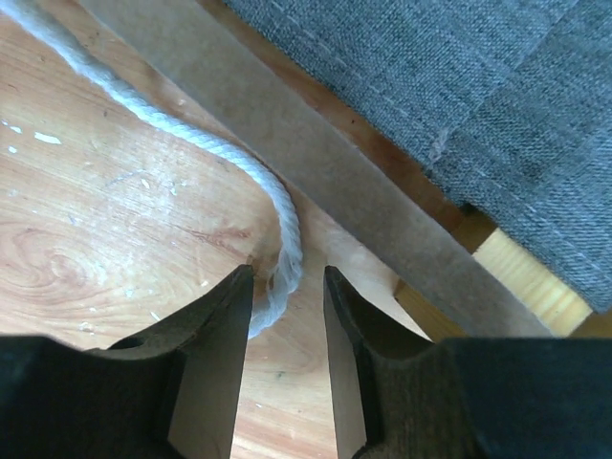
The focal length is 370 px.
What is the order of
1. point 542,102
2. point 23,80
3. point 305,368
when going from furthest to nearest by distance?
1. point 305,368
2. point 23,80
3. point 542,102

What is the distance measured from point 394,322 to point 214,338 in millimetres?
43

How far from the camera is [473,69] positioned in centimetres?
7.4

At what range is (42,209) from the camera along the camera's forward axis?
0.14 m

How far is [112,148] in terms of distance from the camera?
13.6 centimetres

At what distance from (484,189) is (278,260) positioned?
0.09 m

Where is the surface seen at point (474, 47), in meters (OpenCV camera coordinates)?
(0.034, -0.036, 0.074)

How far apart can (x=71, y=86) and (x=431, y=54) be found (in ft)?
0.40

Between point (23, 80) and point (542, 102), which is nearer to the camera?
point (542, 102)

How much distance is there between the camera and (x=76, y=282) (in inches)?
5.67

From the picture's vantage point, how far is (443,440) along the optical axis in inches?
1.36

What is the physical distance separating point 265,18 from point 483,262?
2.51 inches

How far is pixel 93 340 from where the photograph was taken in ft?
0.49

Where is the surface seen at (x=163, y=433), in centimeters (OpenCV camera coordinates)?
(-2.3, 3.4, 6.0)

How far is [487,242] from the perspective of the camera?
0.239 feet

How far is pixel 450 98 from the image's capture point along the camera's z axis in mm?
76

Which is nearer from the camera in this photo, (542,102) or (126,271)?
(542,102)
